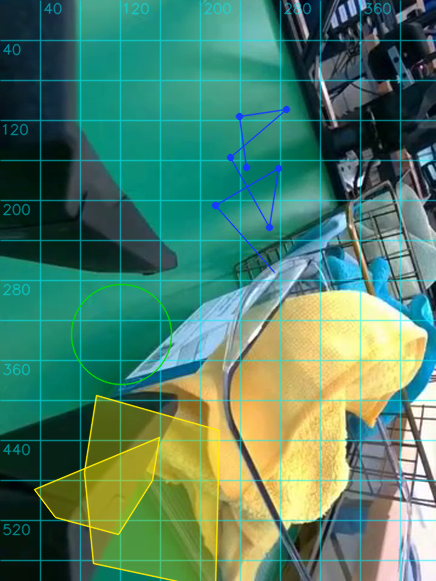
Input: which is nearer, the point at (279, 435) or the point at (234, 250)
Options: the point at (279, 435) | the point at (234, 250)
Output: the point at (279, 435)
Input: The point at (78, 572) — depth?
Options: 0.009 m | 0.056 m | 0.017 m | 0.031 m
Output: 0.056 m
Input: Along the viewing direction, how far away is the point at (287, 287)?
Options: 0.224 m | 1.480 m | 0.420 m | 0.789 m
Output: 0.224 m
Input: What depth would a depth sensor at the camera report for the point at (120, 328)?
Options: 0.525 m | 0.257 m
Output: 0.257 m
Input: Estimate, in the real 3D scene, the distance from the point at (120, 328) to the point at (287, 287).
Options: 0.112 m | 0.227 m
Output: 0.112 m
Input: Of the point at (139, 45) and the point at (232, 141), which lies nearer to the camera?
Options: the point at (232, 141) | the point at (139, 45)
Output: the point at (139, 45)
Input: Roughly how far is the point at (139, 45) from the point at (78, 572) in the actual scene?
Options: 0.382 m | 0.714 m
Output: 0.382 m
